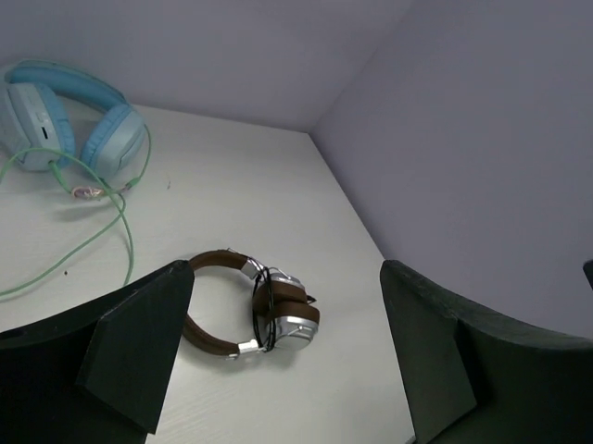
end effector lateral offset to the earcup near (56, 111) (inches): left: 11.3
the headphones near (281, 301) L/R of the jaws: left
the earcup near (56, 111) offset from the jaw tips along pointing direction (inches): 11.9
